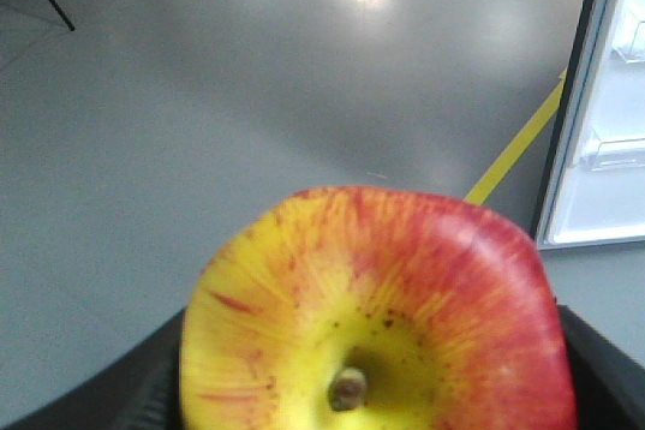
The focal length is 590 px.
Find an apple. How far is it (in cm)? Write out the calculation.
Pixel: (378, 347)
Edge pixels: (181, 344), (563, 344)
Span in pixels = 563 − 181 = 382 px
True span ≈ 6.0 cm
Depth = focal length × true span / span in pixels = 590 × 6.0 / 382 = 9.3 cm
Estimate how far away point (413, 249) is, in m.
0.097
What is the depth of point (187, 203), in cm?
178.8
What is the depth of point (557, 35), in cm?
234.8
